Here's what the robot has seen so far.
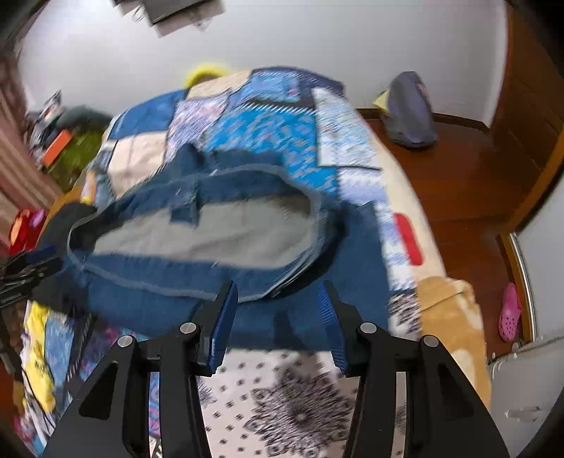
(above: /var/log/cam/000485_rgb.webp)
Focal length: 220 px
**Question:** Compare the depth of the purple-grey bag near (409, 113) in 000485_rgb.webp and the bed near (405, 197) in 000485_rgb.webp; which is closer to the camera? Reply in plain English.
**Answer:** The bed sits closer.

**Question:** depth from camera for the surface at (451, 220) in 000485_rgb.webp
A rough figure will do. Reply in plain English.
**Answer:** It's roughly 0.75 metres from the lens.

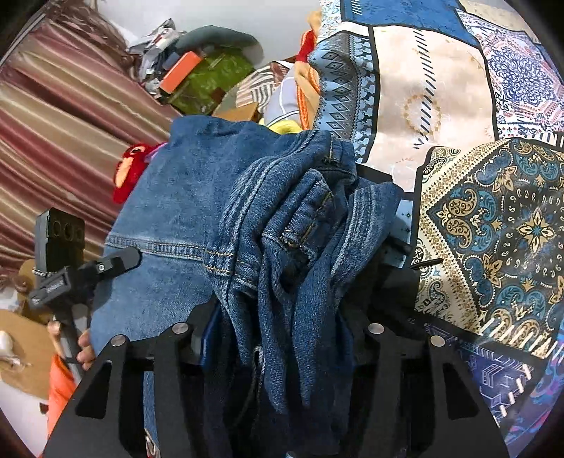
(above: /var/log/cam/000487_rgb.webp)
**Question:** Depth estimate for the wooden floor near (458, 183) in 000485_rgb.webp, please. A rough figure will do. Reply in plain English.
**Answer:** Close to 0.83 metres.

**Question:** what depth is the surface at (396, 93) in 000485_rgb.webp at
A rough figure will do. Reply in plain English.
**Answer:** It's roughly 0.90 metres from the lens.

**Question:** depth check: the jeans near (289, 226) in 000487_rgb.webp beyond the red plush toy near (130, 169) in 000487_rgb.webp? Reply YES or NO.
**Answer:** NO.

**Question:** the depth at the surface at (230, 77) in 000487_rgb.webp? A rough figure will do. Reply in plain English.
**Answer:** Somewhere near 1.03 metres.

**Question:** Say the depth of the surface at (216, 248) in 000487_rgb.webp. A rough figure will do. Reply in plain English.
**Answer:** About 0.08 metres from the camera.

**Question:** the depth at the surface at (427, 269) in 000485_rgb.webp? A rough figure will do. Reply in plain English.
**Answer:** Roughly 0.25 metres.

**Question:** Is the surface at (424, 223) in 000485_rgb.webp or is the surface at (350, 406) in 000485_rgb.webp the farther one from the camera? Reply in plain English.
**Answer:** The surface at (424, 223) in 000485_rgb.webp is more distant.

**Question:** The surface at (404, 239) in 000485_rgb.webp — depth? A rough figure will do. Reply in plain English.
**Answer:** 0.28 metres or so.

